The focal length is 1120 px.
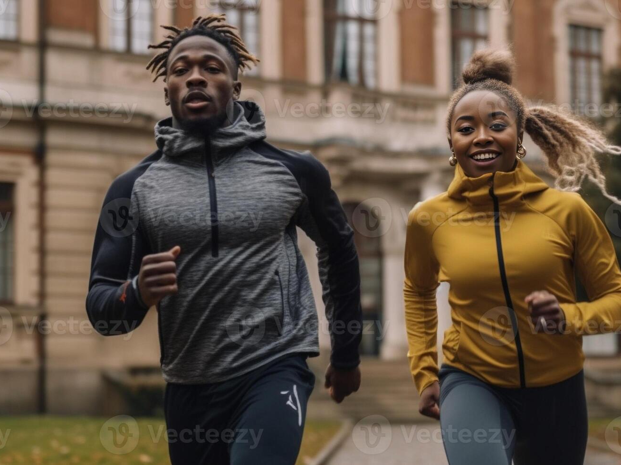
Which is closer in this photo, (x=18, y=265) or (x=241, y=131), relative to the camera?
(x=241, y=131)

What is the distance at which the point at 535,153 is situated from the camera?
87.6 ft

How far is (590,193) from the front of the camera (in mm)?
20493

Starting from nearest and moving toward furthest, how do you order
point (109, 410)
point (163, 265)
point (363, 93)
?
point (163, 265), point (109, 410), point (363, 93)

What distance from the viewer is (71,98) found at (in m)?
21.3

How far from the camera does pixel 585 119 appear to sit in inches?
223

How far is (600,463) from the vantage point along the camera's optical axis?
13.0 metres

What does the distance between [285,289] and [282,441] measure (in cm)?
61

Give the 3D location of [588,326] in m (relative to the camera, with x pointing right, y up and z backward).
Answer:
(1.10, -0.37, -4.38)

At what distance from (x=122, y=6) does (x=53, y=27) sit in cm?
165

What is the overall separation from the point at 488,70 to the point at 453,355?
1.35m

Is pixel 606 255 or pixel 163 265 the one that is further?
pixel 606 255

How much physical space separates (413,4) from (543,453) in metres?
22.0

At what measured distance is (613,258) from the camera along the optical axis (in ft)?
15.2

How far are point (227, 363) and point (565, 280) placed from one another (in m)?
1.44

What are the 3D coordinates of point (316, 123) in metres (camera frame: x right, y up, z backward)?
(0.12, 2.35, -24.20)

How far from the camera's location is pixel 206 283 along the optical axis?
14.2 ft

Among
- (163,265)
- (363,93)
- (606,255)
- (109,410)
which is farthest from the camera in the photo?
(363,93)

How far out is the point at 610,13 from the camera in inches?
1131

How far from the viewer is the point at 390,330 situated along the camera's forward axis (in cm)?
2524

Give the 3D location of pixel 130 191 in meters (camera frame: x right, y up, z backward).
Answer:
(-0.72, 0.16, -4.51)

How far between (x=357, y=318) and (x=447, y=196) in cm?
66
